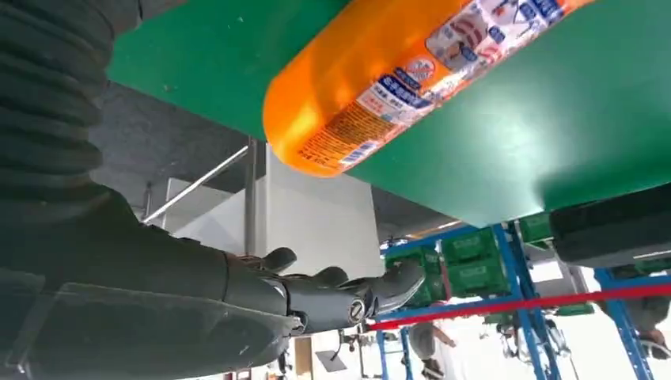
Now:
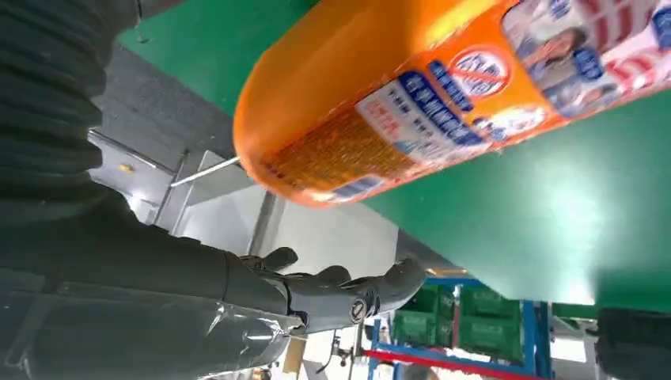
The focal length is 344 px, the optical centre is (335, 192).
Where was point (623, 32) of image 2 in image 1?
[479, 39]
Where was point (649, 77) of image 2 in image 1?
[498, 54]
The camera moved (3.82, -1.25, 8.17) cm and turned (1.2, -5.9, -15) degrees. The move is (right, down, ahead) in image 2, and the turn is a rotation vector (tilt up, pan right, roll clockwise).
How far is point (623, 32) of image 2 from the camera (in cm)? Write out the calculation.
Same point in image 1: (479, 39)
Lens distortion: small
Corrected for the turn = (479, 39) rotated by (-1.2, 5.9, 15) degrees = (557, 88)
Disparity in x = 557 - 623 = -66 px
Pixels from centre = 557 - 335 = 222 px
Depth = (focal length × move right - pixels from centre × move ahead) / disparity = (344 × 3.82 - 222 × 8.17) / (-66) = (1314.08 - 1813.74) / (-66) = -499.66 / (-66) = 7.6 cm
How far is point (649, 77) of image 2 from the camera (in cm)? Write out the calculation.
Same point in image 1: (498, 54)
Lens distortion: small
Corrected for the turn = (498, 54) rotated by (-1.2, 5.9, 15) degrees = (574, 108)
Disparity in x = 574 - 649 = -75 px
Pixels from centre = 574 - 335 = 239 px
Depth = (focal length × move right - pixels from centre × move ahead) / disparity = (344 × 3.82 - 239 × 8.17) / (-75) = (1314.08 - 1952.63) / (-75) = -638.55 / (-75) = 8.5 cm
